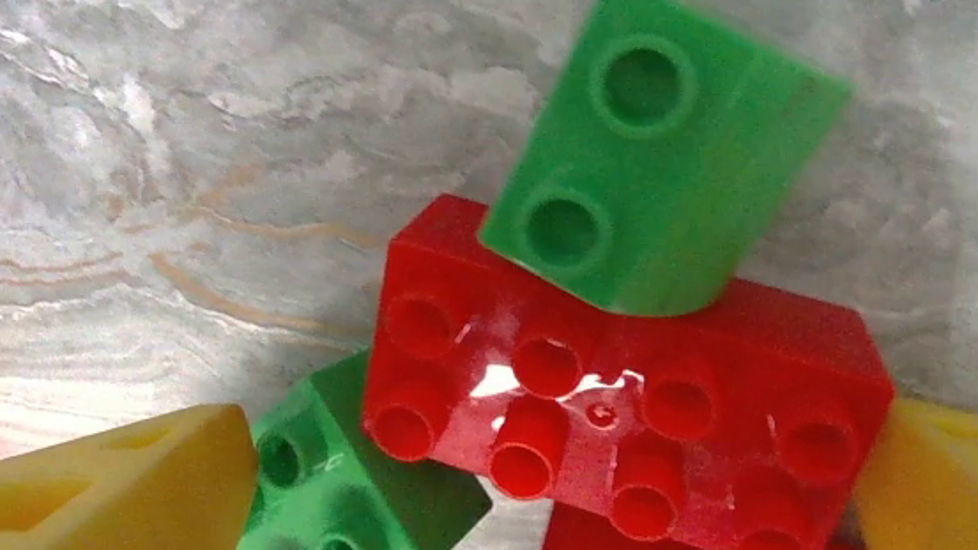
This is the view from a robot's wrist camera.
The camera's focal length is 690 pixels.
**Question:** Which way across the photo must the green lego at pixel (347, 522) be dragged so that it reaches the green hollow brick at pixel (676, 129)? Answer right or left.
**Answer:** right

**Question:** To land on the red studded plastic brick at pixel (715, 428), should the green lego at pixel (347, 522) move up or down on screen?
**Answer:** up

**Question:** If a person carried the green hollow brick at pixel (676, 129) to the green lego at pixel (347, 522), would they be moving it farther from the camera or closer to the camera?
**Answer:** farther

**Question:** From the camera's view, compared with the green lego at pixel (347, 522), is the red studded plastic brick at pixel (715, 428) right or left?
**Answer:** right

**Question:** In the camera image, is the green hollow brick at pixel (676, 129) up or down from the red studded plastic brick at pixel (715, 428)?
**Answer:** up

